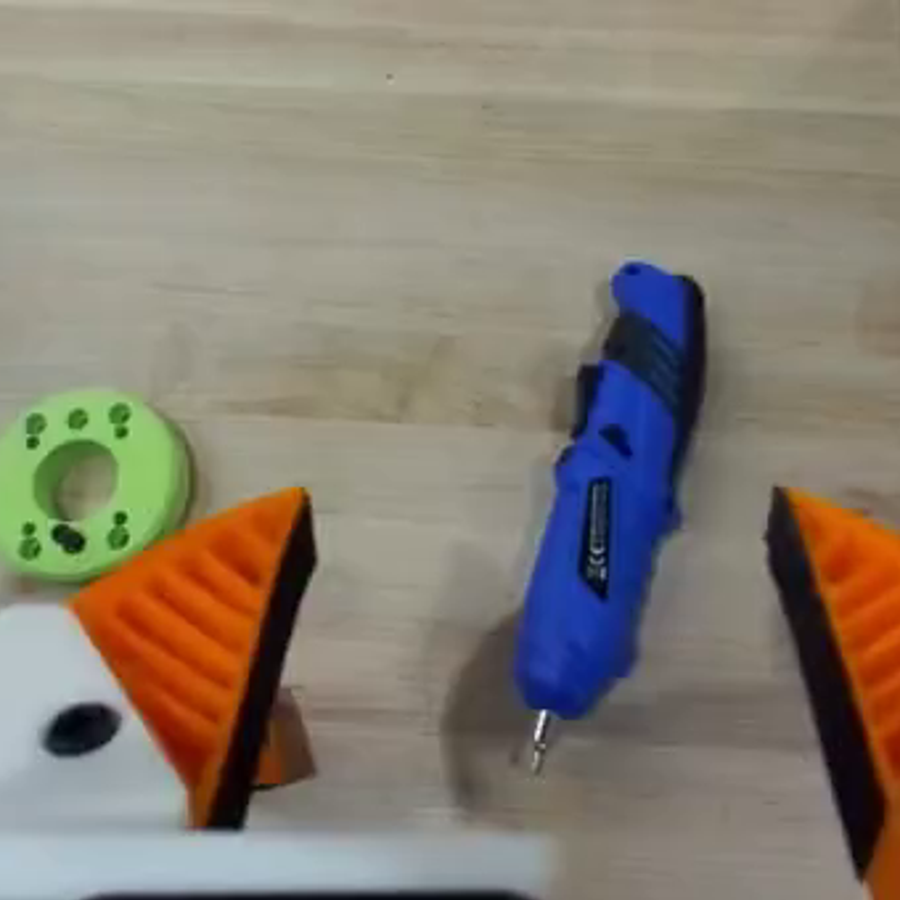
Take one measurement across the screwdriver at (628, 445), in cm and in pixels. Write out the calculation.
Real span ~ 20.0 cm
Edge pixels: (565, 719), (668, 272)
Span in pixels = sqrt((668 - 565)**2 + (719 - 272)**2) = 459 px
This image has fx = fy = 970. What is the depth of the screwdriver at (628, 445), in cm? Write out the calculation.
Depth = focal length * real span / span in pixels = 970 * 20.0 / 459 = 42.3 cm
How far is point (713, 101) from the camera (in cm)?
50.6
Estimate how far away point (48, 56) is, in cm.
51.9
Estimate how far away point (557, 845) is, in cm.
40.4
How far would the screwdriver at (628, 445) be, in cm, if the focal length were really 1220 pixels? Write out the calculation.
Depth = focal length * real span / span in pixels = 1220 * 20.0 / 459 = 53.2 cm
